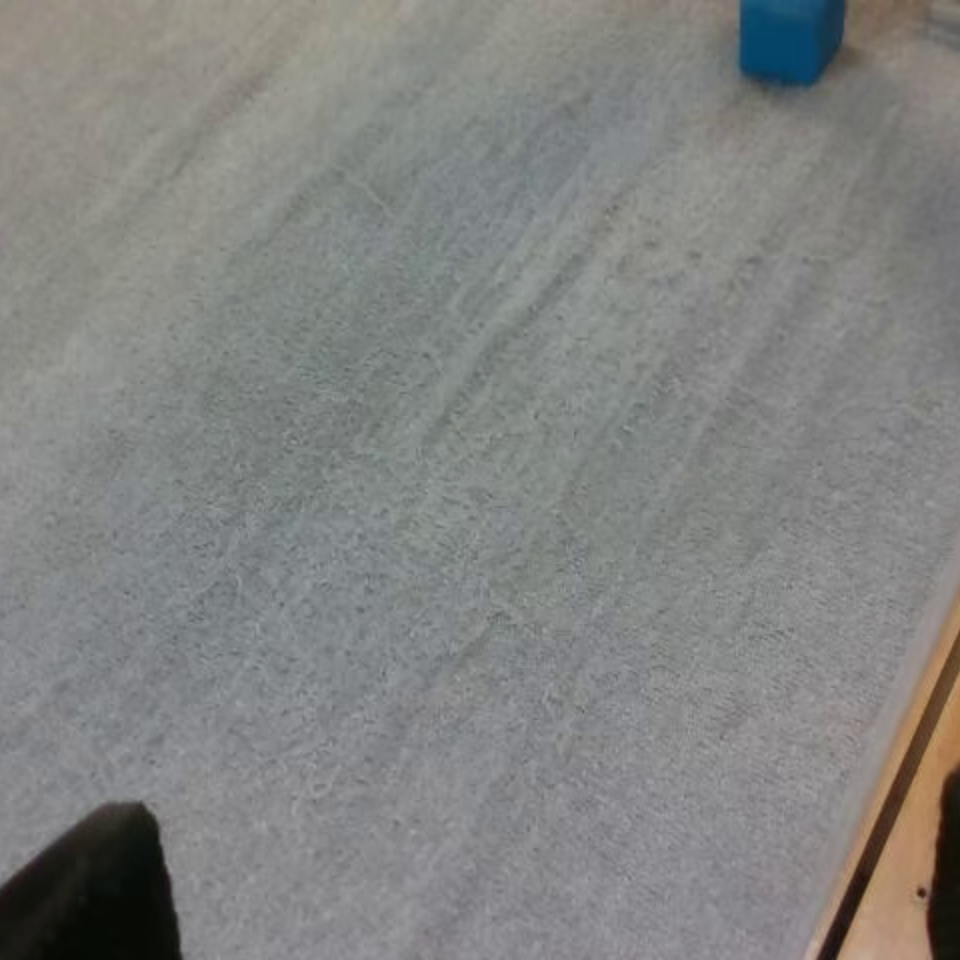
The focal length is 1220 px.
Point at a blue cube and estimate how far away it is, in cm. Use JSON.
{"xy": [791, 39], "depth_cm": 59.1}
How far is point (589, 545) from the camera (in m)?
0.479
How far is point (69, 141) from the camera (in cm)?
67.3
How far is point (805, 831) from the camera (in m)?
0.406
